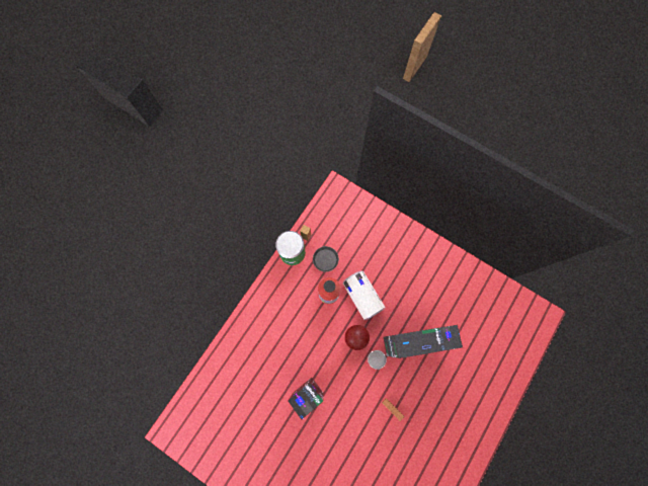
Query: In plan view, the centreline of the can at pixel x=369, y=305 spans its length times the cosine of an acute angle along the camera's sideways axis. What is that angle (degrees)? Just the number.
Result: 60
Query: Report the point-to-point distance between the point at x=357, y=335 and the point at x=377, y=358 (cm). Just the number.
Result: 10.2
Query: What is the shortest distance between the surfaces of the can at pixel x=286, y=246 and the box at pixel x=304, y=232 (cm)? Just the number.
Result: 1.4
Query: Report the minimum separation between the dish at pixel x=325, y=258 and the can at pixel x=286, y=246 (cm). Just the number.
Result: 2.3
